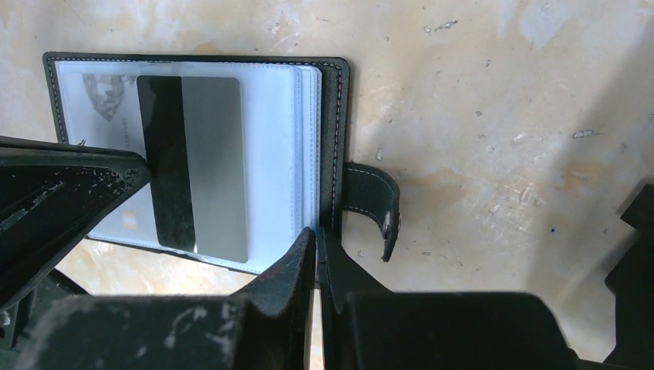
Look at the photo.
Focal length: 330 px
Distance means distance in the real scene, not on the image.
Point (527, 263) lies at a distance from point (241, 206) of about 0.12 m.
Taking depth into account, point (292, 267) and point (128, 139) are 0.12 m apart.
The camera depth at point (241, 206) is 0.16 m.
